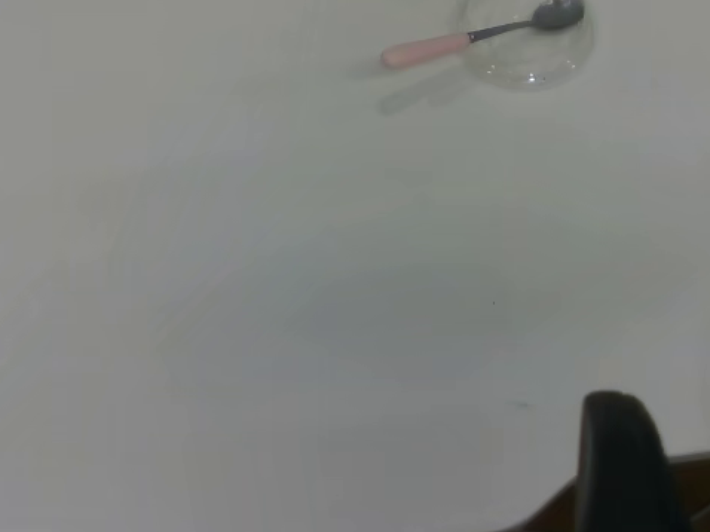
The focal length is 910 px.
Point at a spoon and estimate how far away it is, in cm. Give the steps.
Pixel: (562, 11)
Edge pixels: (385, 66), (582, 4)
Size in pixels = √((582 - 385)² + (66 - 4)²) = 207 px
Actual size ≈ 13.0 cm
Distance from the camera = focal length · actual size / size in pixels = 910 · 13.0 / 207 = 57.1 cm
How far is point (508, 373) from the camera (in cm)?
47.8
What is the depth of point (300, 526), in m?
0.447
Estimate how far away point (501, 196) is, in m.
0.523
